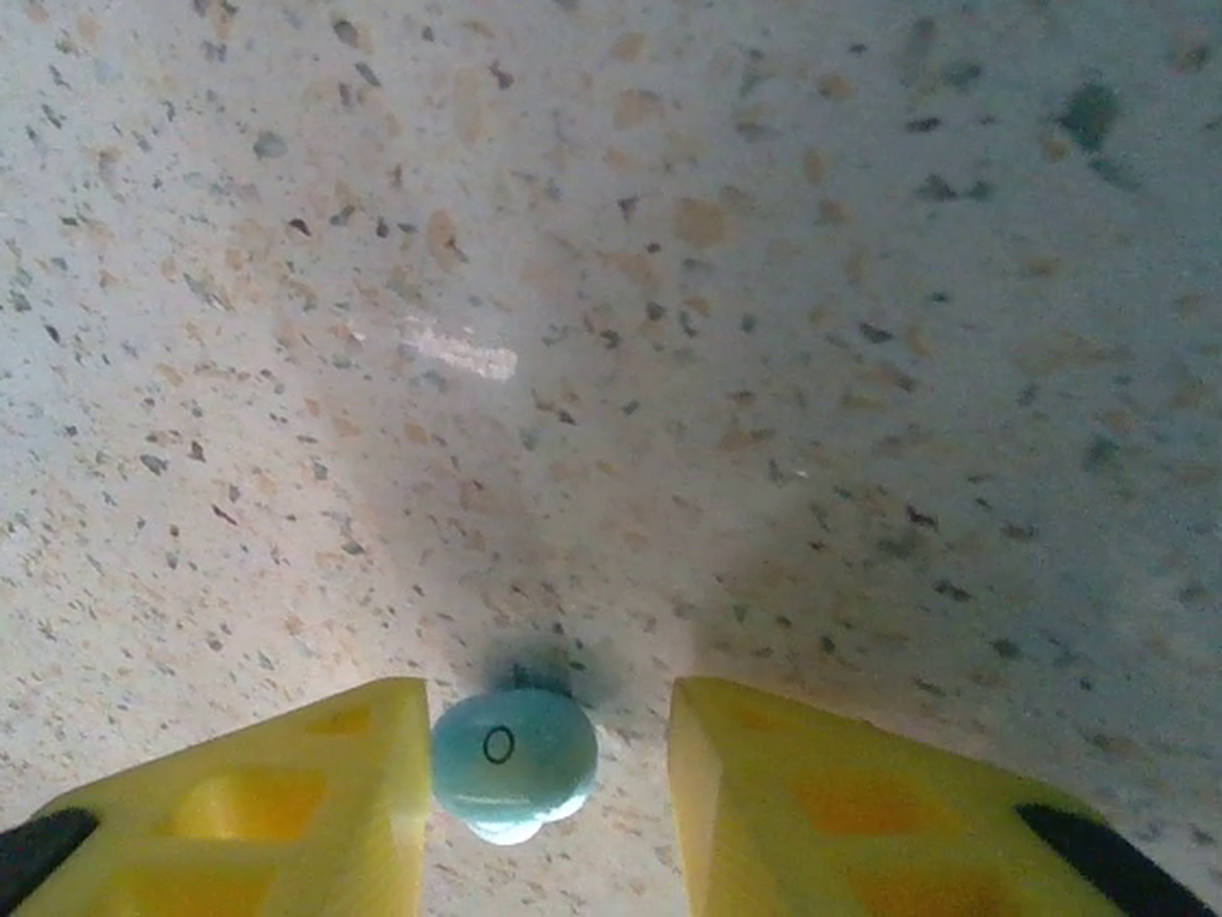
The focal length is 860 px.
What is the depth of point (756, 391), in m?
0.07
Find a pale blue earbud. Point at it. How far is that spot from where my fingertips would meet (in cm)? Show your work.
Where the fingertips would meet: at (548, 719), depth ≈ 9.3 cm
Pale blue earbud: at (516, 752), depth ≈ 9.8 cm
Forward = object depth - fingertip depth = 9.8 - 9.3 = 0.5 cm
Right of the fingertips ≈ -0.4 cm
Down from the fingertips ≈ 0.6 cm
Total distance = √(forward² + right² + down²) = √(0.5² + (-0.4)² + 0.6²) = 0.9 cm
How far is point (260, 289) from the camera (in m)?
0.09
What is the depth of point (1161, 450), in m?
0.06
